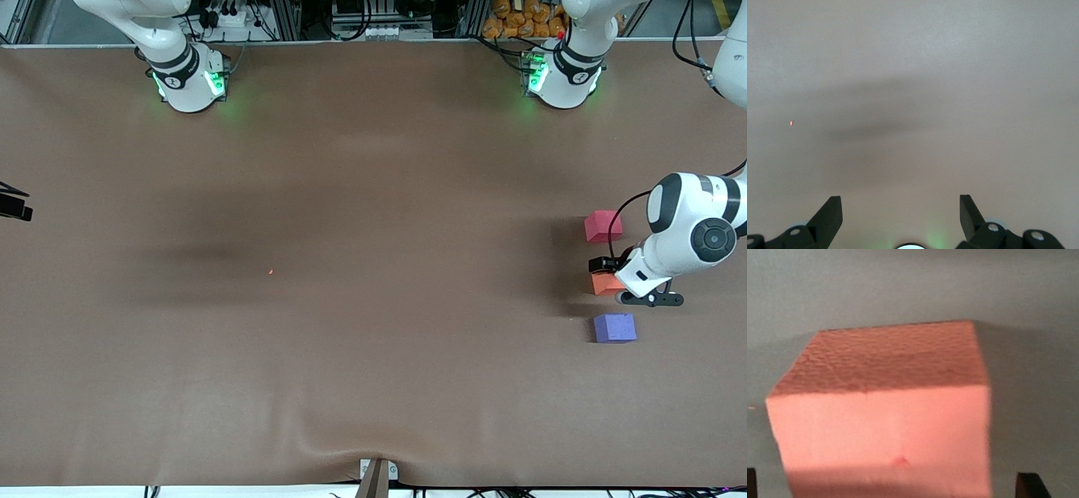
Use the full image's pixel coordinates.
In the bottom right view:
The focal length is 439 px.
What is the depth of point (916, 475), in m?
0.12
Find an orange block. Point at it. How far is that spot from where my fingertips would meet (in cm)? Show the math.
Where the fingertips would meet: at (886, 496), depth ≈ 16.4 cm
Orange block: at (889, 451), depth ≈ 12.0 cm
Forward = object depth − fingertip depth = 12.0 − 16.4 = -4.4 cm
Right of the fingertips ≈ 0.4 cm
Down from the fingertips ≈ -2.9 cm
Distance = √(forward² + right² + down²) = √((-4.4)² + 0.4² + (-2.9)²) = 5.3 cm
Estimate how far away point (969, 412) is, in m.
0.12
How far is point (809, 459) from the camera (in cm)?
12.1
